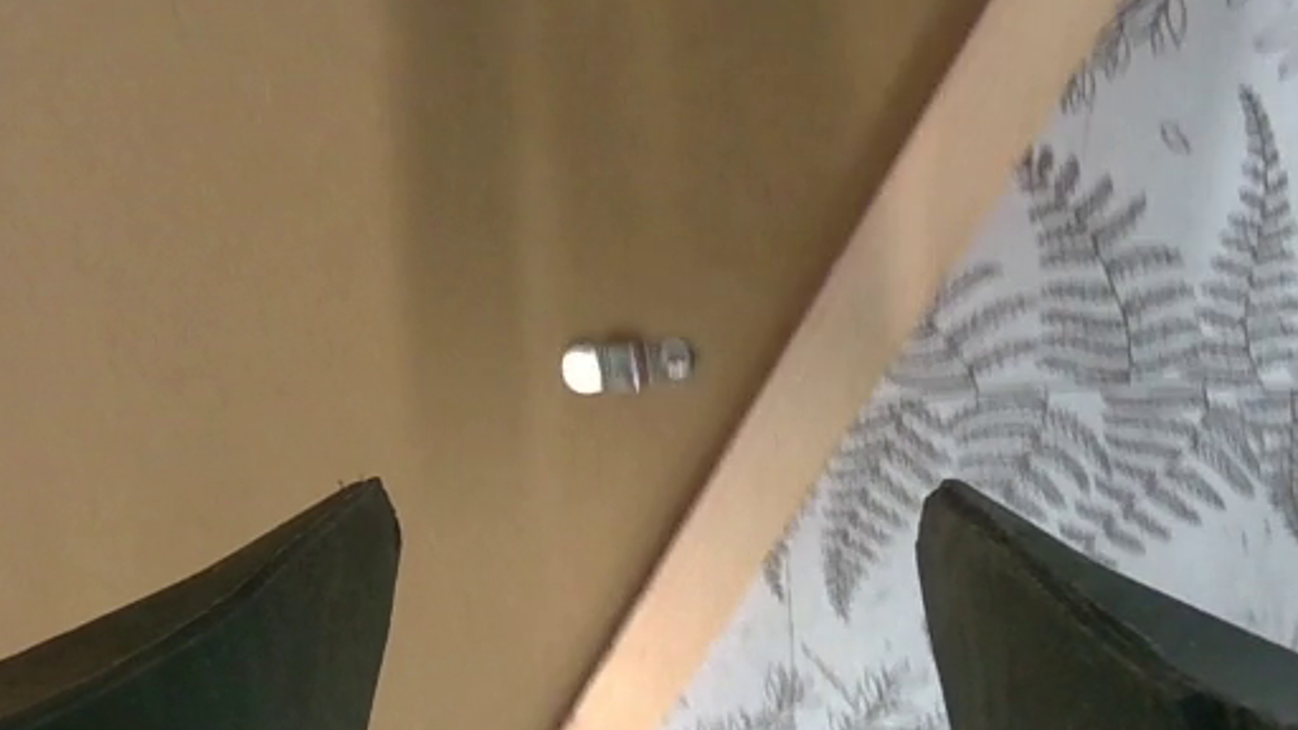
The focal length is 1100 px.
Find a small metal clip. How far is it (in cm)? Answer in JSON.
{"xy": [627, 361], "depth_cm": 19.6}
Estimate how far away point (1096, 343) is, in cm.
18.2
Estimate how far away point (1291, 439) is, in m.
0.180
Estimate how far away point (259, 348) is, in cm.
21.2
